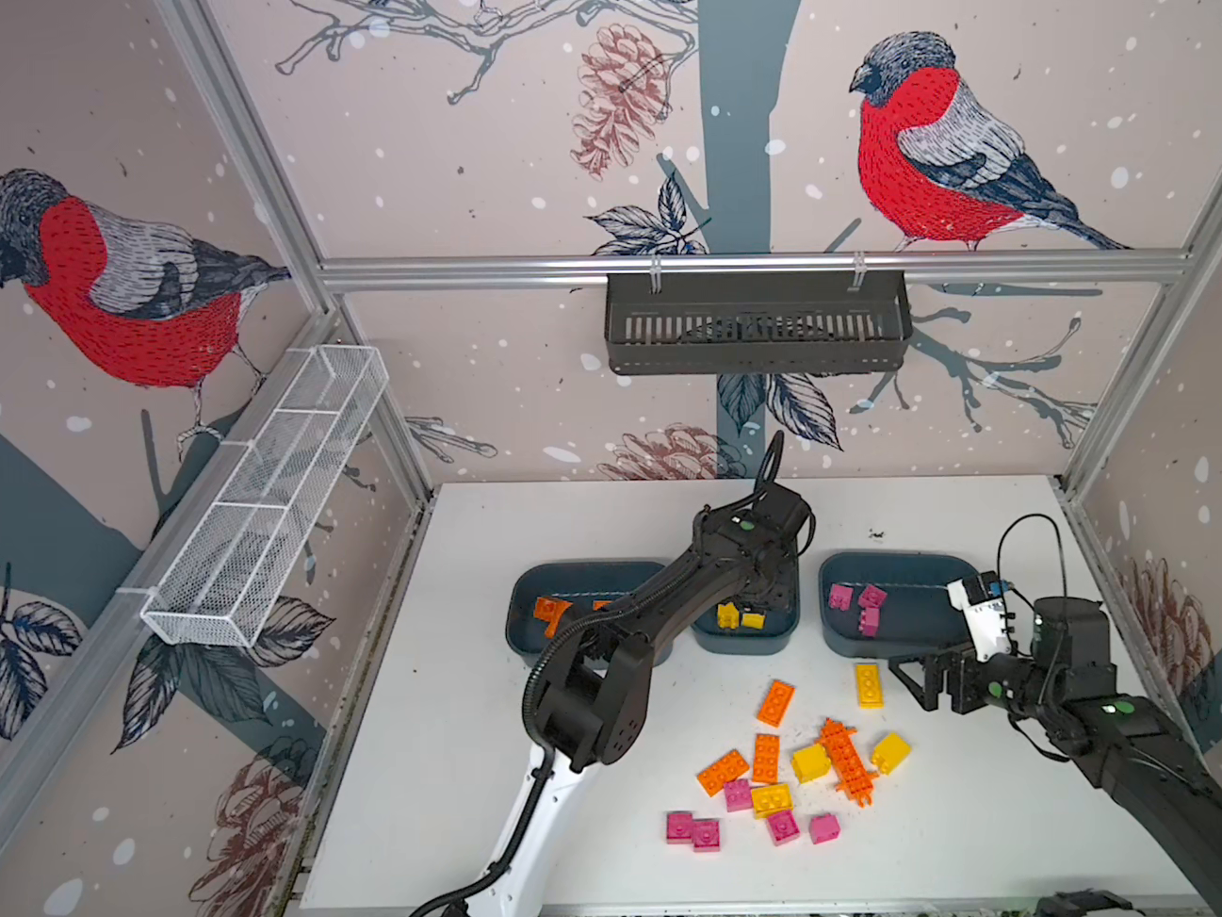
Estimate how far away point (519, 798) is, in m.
0.636
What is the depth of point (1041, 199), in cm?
92.1
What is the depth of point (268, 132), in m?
0.839
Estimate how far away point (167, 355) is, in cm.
73.6
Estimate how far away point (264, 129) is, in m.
0.832
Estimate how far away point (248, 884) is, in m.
0.823
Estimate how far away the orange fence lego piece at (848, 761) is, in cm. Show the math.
Opposite edges: (828, 718), (869, 804)
True span ≈ 11.7 cm
Apparent span = √((869 - 828)² + (804 - 718)²) = 95 px
Focal length ≈ 680 px
Depth = focal length × true span / apparent span = 680 × 11.7 / 95 = 83.7 cm
